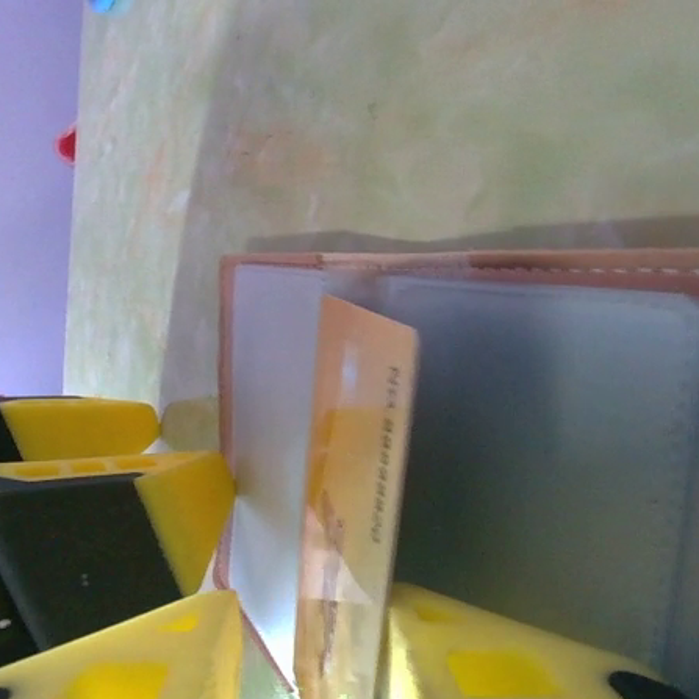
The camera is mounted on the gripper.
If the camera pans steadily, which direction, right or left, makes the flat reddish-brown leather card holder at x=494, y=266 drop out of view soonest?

left

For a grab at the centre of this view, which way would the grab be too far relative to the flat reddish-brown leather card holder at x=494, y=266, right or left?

left

